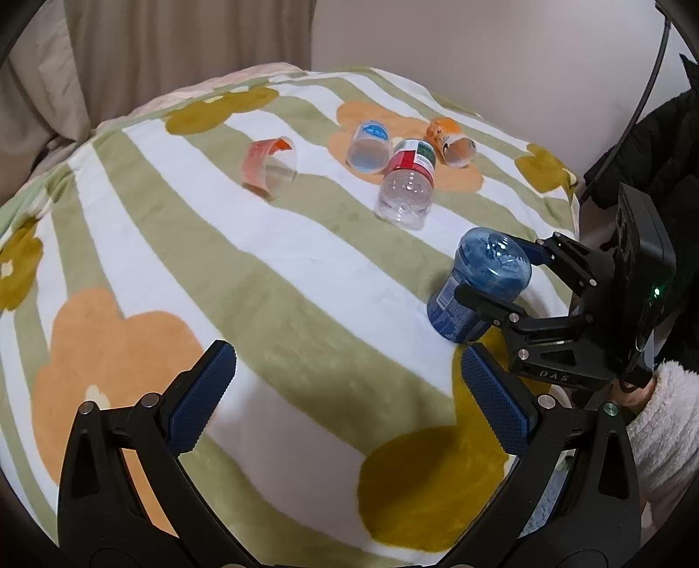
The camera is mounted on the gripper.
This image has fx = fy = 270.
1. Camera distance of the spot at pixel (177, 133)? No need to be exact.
370 mm
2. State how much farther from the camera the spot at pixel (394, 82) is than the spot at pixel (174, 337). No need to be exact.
378 mm
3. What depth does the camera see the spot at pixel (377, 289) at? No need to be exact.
256 mm
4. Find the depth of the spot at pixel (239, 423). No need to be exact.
168 mm
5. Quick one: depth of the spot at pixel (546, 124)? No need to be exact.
522 mm
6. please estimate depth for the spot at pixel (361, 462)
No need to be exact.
162 mm
